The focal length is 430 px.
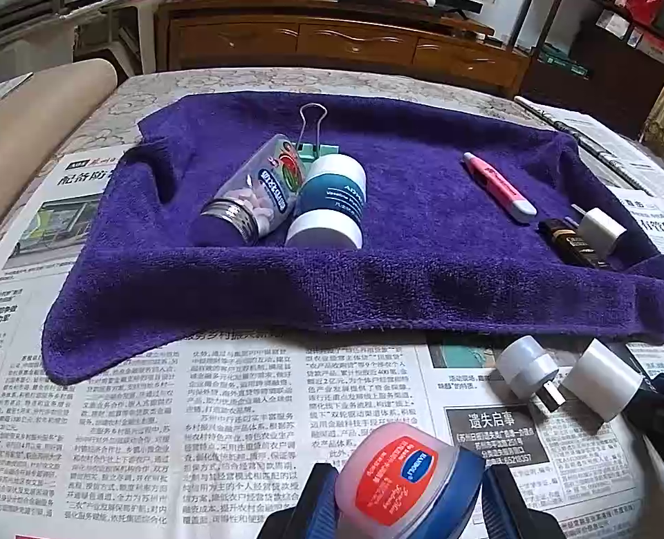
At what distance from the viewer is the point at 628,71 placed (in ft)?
6.43

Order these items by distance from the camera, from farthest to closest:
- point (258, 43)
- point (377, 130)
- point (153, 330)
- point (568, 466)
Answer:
point (258, 43) → point (377, 130) → point (153, 330) → point (568, 466)

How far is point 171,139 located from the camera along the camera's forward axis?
0.25 meters

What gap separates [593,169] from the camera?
0.41m

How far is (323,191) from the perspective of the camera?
0.20m

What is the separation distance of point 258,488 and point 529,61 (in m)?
2.39

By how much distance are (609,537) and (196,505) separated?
163 mm

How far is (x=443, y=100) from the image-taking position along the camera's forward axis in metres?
0.48

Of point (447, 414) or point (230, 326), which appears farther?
point (230, 326)

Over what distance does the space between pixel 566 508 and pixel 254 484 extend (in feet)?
0.40

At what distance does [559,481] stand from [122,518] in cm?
17.1

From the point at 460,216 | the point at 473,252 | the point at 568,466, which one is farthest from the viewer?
the point at 460,216

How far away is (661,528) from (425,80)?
7.141 feet

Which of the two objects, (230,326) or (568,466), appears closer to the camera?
(568,466)

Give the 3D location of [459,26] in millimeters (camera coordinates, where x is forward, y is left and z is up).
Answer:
(1811, -548, 1250)

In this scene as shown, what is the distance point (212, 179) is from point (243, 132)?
66 millimetres

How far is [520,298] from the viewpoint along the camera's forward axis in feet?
0.60

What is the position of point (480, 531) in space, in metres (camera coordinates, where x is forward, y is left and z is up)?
(0.123, -0.051, -0.092)

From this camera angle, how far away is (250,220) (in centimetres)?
20.1

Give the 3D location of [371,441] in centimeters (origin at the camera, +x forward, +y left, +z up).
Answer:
(10.3, -1.0, -4.4)

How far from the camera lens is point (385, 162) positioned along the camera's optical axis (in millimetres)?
311

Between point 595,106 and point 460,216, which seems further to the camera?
point 595,106

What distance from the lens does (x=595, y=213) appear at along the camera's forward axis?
0.26 m
